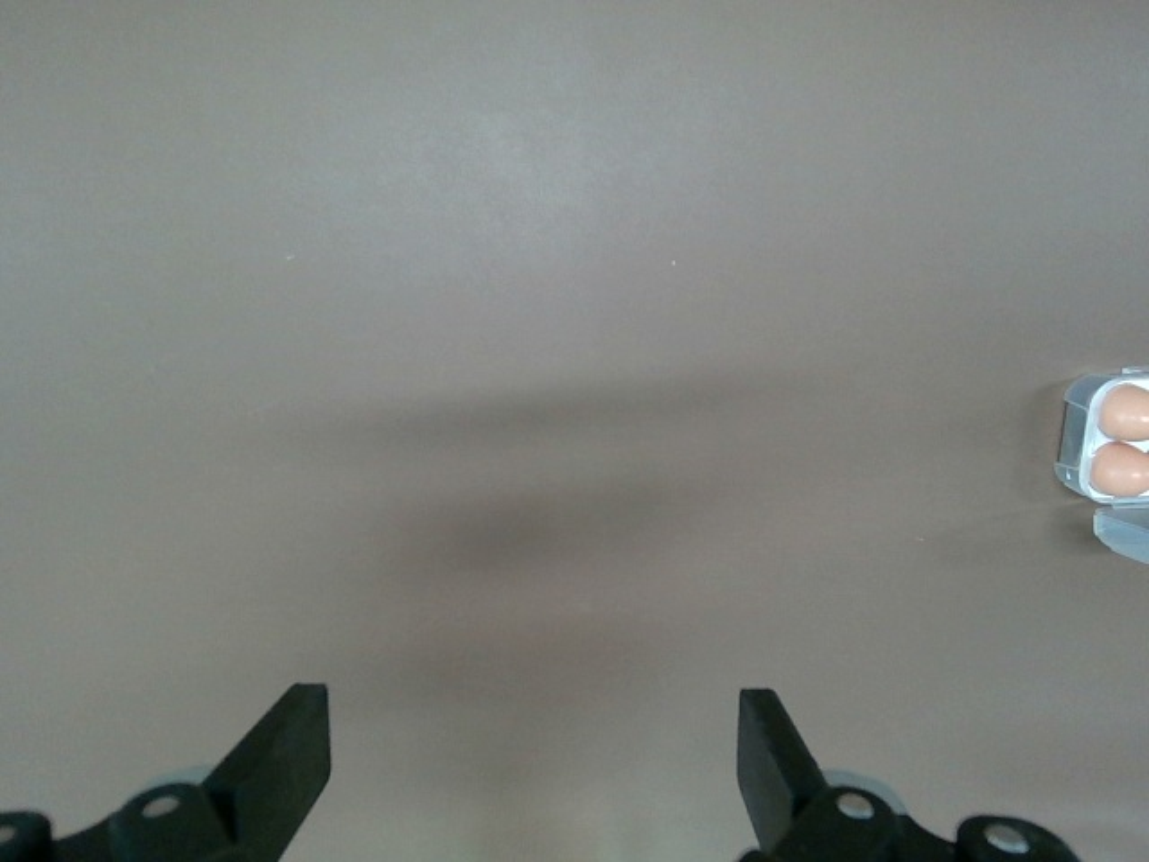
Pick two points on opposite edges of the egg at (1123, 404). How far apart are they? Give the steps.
Physical span ≈ 4.1 cm
Opposite edges: (1123, 385), (1123, 439)
Apparent span = 439 - 385 = 54 px
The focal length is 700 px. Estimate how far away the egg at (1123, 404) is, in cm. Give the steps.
Distance = focal length × physical span / apparent span = 700 × 4.1 / 54 = 53.1 cm
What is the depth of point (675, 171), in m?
0.497
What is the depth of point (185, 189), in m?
0.480
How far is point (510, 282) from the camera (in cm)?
50.8
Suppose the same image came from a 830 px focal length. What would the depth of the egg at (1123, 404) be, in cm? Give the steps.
Distance = focal length × physical span / apparent span = 830 × 4.1 / 54 = 63.0 cm
